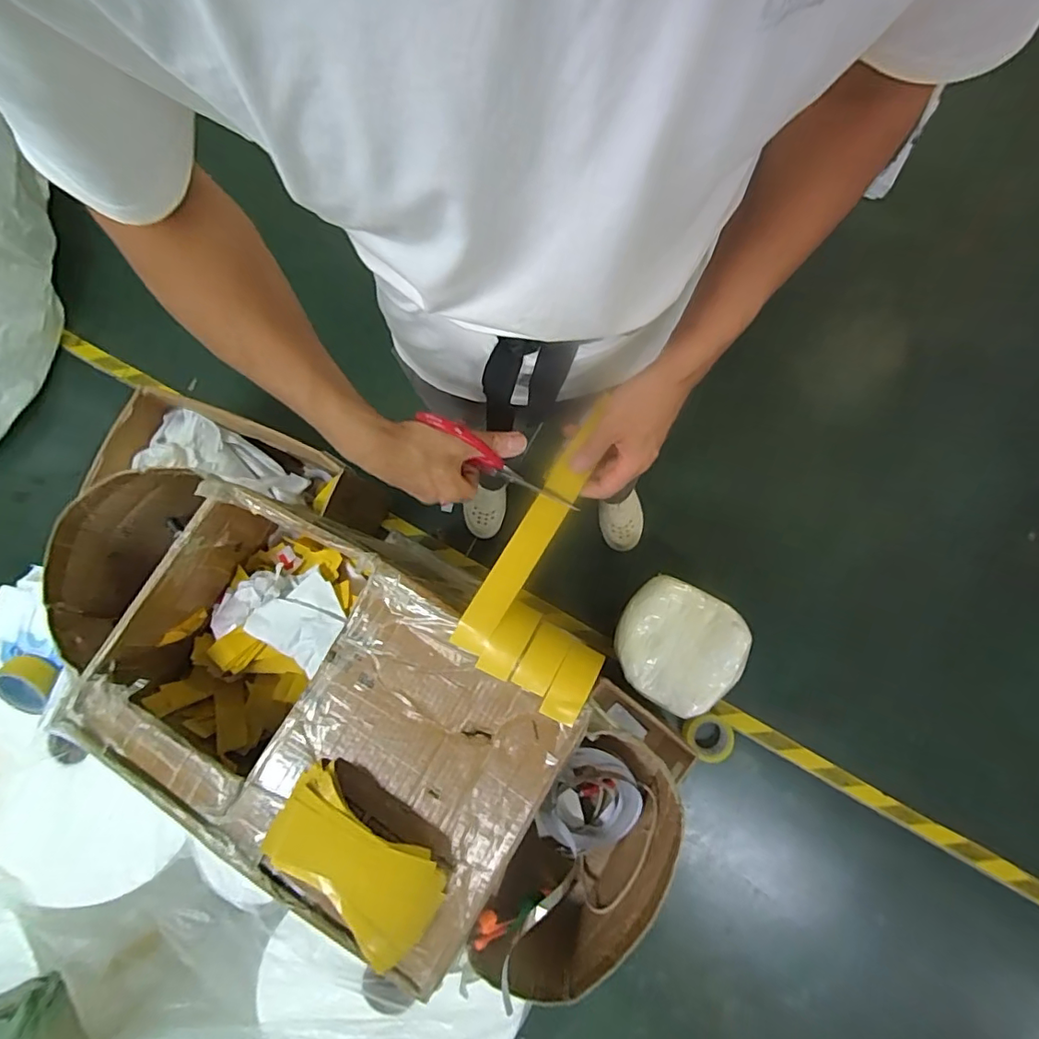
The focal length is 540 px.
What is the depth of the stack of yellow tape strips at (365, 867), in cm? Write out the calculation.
Endpoints: (288, 798), (424, 934)
True span: about 17.4 cm
Apparent span = sqrt((424 - 288)^2 + (934 - 798)^2) = 192 px
Depth = focal length * true span / apparent span = 540 * 17.4 / 192 = 48.9 cm
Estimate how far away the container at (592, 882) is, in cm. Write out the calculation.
Endpoints: (646, 747), (512, 996)
True span: about 30.9 cm
Apparent span = sqrt((646 - 512)^2 + (996 - 747)^2) = 283 px
Depth = focal length * true span / apparent span = 540 * 30.9 / 283 = 59.0 cm
